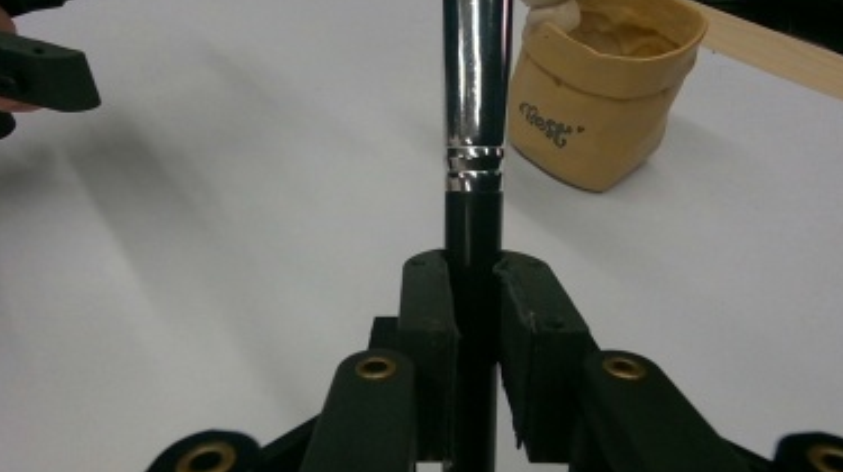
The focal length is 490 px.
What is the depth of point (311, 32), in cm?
36.9
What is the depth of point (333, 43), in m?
0.359
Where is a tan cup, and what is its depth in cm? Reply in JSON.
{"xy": [599, 77], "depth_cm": 20.4}
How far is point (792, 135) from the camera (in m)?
0.276
